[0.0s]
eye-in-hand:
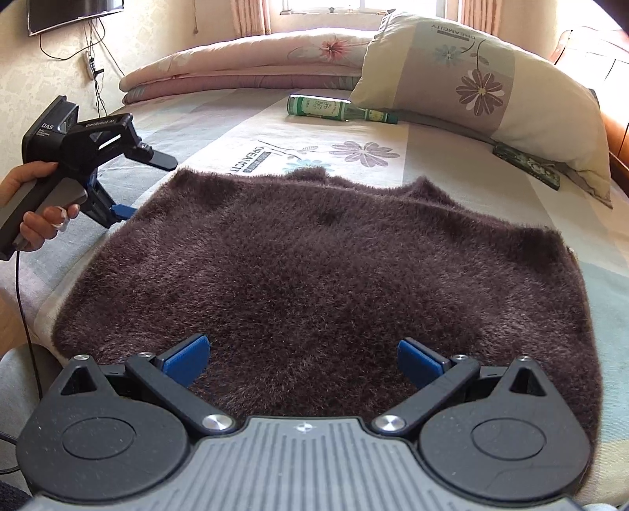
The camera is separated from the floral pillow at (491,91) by 48.1 centimeters.
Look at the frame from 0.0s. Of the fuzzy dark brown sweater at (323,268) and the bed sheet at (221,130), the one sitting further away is the bed sheet.
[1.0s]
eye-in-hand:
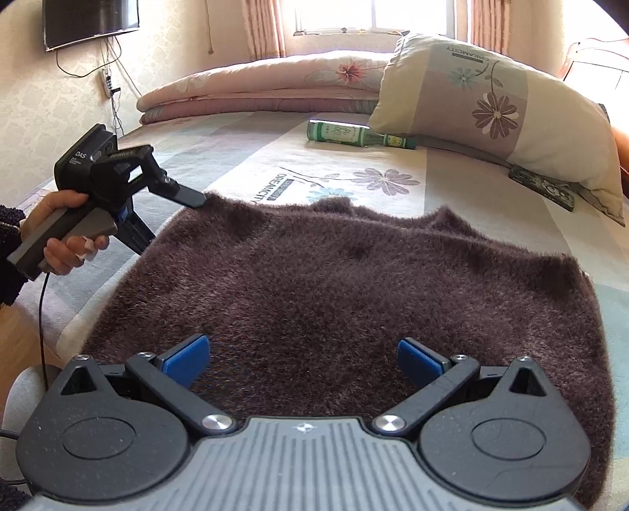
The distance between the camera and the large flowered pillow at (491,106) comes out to 50.7 centimeters.
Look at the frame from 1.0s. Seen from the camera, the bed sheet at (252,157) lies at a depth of 59.9 centimeters.
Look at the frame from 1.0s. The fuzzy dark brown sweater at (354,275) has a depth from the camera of 24.7 centimeters.
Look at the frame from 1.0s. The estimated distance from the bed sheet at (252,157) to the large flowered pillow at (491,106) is 58.2 centimeters.
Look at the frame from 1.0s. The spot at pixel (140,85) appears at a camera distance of 171.9 centimeters.
